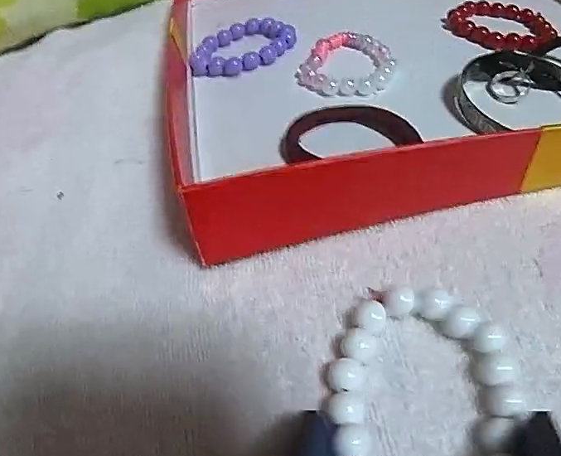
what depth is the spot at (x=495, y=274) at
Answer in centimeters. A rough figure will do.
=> Looks like 14cm.
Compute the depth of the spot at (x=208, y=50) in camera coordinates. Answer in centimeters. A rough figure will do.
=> Roughly 27cm from the viewpoint.
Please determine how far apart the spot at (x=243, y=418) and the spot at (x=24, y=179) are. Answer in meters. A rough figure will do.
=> My estimate is 0.17m.
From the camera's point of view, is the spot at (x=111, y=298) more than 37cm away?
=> No.
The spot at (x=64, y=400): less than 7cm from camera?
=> No.
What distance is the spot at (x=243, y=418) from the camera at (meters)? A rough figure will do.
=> The depth is 0.13m.
